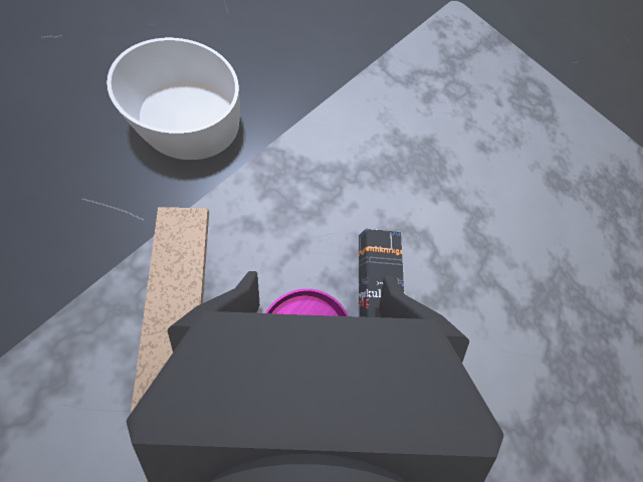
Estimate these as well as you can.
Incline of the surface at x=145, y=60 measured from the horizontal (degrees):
87
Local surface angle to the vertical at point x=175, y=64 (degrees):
6
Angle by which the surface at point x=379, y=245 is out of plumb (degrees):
90
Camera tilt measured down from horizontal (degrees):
70
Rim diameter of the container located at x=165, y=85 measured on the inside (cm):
6.7
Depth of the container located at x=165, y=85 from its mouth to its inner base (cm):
2.7
